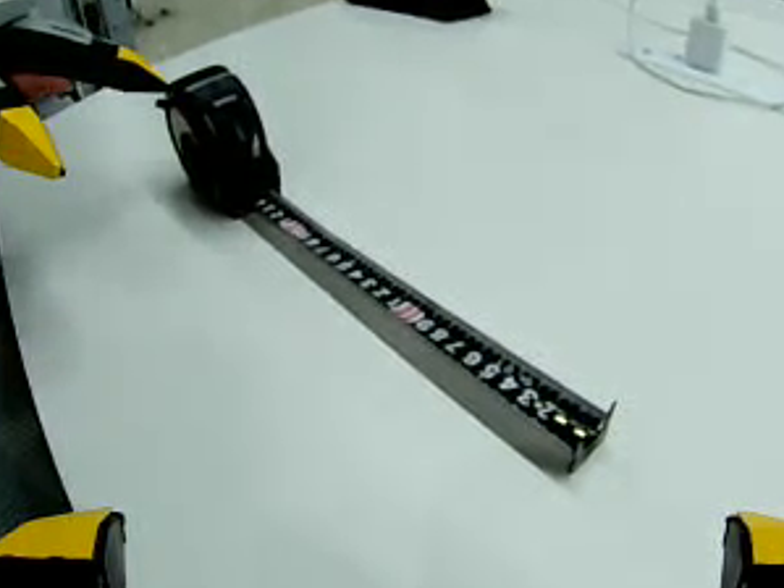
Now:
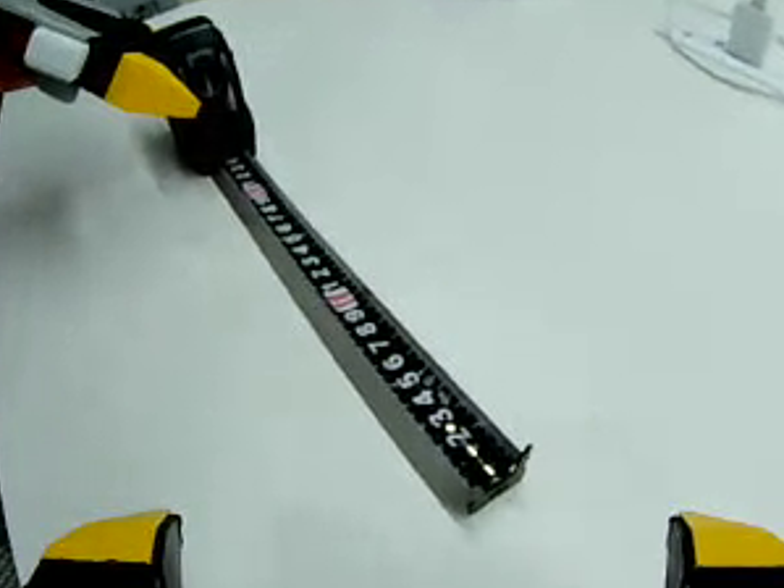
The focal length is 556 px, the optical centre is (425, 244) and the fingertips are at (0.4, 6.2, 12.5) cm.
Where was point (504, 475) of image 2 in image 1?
[594, 434]
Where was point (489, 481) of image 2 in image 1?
[583, 440]
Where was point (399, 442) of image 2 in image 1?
[489, 422]
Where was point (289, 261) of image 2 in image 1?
[347, 285]
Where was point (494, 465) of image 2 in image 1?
[582, 428]
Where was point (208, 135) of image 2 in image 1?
[235, 180]
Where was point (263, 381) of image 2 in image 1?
[344, 394]
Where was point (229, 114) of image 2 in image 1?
[252, 160]
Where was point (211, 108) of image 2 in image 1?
[242, 153]
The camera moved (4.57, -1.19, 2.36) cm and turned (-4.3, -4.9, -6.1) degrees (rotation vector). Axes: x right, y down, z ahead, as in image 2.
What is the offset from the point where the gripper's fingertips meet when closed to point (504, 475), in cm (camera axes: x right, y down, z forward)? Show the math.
Match in image 1: (594, 434)
Lens distortion: noticeable, but triangulation still works here
With the camera's turn undone = (594, 434) rotated by (4.3, 4.9, 6.1) degrees = (623, 413)
Shift in x = 623 − 504 = 119 px
Pixels from centre = 623 − 425 = 198 px
Depth = (focal length × move right − pixels from centre × move ahead) / shift = (556 × 4.57 − 198 × 2.36) / 119 = (2540.92 − 467.28) / 119 = 2073.64 / 119 = 17.4 cm
Right of the camera ≈ 2.7 cm
Down from the camera ≈ 7.8 cm
From the fingertips = (right, down, depth) − fingertips = (2.7, 7.8, 17.4) − (0.4, 6.2, 12.5) = (2.3, 1.6, 4.9) cm
Is that point where the fingertips would close? no
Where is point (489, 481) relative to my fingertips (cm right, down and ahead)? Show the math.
Match in image 1: (583, 440)
Lens distortion: noticeable, but triangulation still works here
With the camera's turn undone = (583, 440) rotated by (4.3, 4.9, 6.1) degrees = (611, 417)
Shift in x = 611 − 489 = 122 px
Pixels from centre = 611 − 425 = 186 px
Depth = (focal length × move right − pixels from centre × move ahead) / shift = (556 × 4.57 − 186 × 2.36) / 122 = (2540.92 − 438.96) / 122 = 2101.96 / 122 = 17.2 cm
Right of the camera ≈ 2.1 cm
Down from the camera ≈ 7.9 cm
From the fingertips = (right, down, depth) − fingertips = (2.1, 7.9, 17.2) − (0.4, 6.2, 12.5) = (1.7, 1.7, 4.7) cm
Is that point where the fingertips would close? no
